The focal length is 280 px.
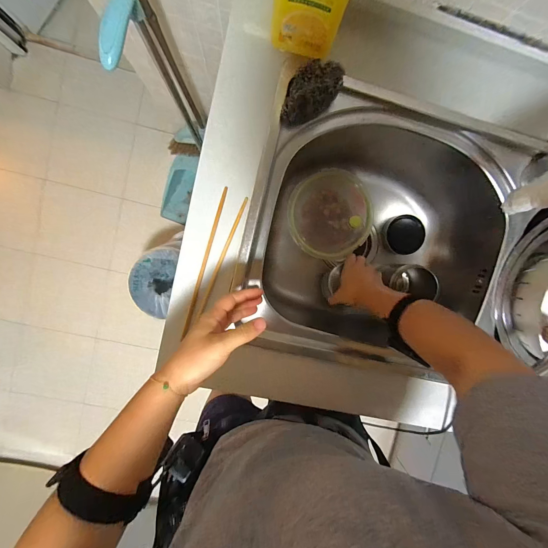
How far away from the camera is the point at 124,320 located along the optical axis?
3.974ft

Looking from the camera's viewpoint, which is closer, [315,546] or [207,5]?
[315,546]

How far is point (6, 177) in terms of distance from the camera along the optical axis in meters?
1.12

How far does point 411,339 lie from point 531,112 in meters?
0.42

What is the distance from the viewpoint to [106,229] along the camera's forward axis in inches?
45.63

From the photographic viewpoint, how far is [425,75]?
1.427 ft

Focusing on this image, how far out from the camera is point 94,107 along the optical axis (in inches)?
43.84

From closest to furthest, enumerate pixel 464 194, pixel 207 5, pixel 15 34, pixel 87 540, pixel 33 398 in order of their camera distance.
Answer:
pixel 87 540
pixel 207 5
pixel 464 194
pixel 15 34
pixel 33 398

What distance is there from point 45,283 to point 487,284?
145.7 centimetres

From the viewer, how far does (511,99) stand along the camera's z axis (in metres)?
0.44

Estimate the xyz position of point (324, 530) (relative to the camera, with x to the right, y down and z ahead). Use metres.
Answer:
(0.036, 0.185, 0.200)

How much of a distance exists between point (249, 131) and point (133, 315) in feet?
3.45

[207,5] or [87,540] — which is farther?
[207,5]

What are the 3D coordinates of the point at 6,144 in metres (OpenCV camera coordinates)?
(-1.039, -0.503, 1.118)

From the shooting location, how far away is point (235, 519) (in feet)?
0.80

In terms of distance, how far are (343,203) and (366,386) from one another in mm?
375

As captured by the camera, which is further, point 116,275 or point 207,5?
point 116,275

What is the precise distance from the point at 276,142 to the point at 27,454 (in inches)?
61.02

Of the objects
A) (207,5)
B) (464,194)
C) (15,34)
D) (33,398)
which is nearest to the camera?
(207,5)

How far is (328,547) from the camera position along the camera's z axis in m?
0.19

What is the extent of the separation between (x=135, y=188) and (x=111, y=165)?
0.441 ft

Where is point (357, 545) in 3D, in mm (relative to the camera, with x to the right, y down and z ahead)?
(54, 176, 179)

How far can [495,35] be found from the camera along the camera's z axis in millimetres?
393
